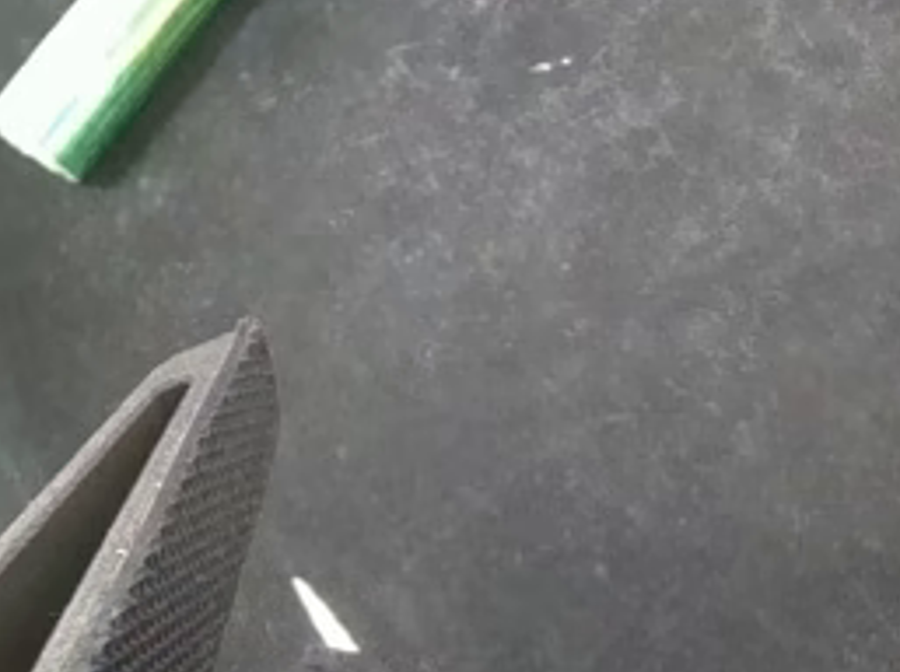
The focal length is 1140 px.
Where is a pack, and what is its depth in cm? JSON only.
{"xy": [120, 36], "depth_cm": 30.4}
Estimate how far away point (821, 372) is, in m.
0.25
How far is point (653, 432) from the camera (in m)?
0.25
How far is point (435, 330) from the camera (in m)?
0.27
